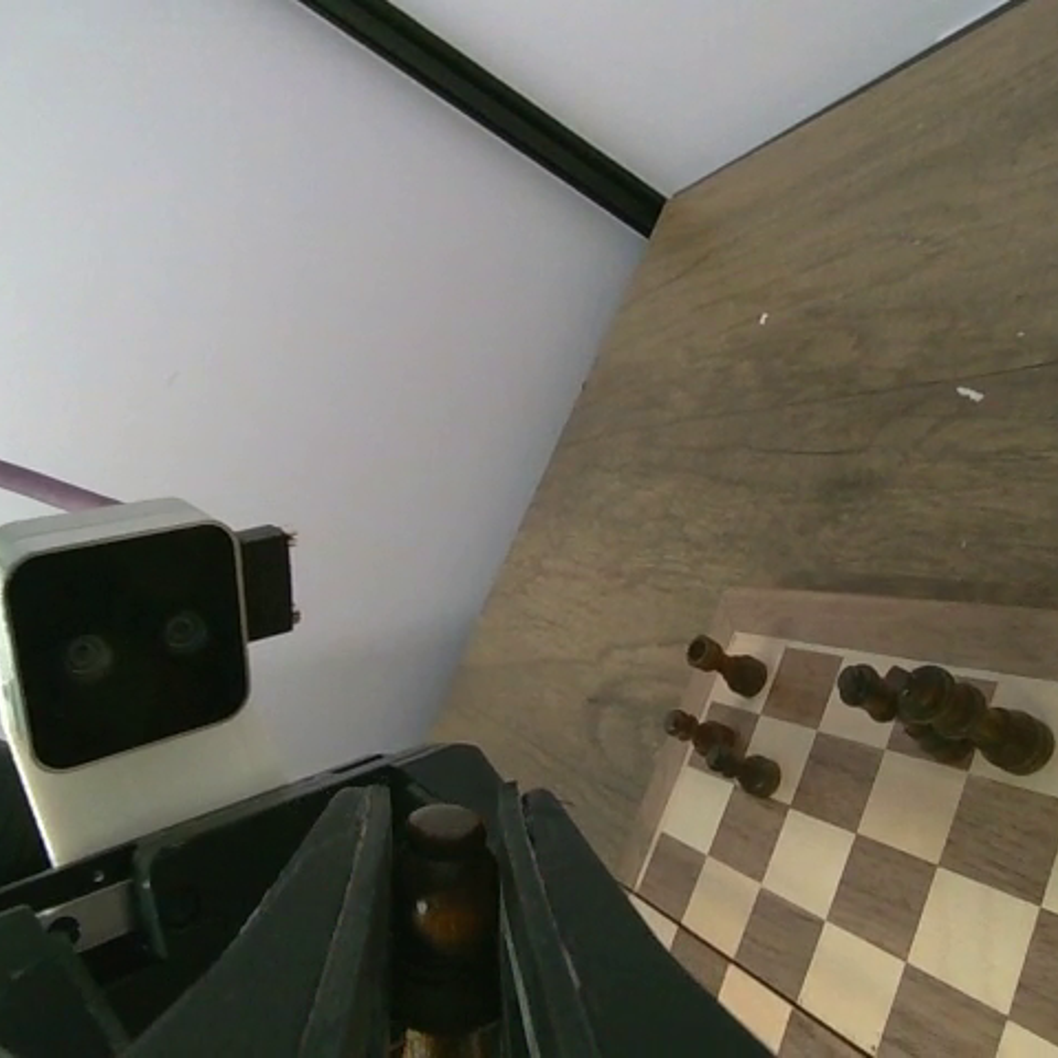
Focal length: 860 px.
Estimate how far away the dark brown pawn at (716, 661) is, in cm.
35.0
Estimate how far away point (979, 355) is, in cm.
36.3
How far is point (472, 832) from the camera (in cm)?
8.9
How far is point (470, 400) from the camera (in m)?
0.768
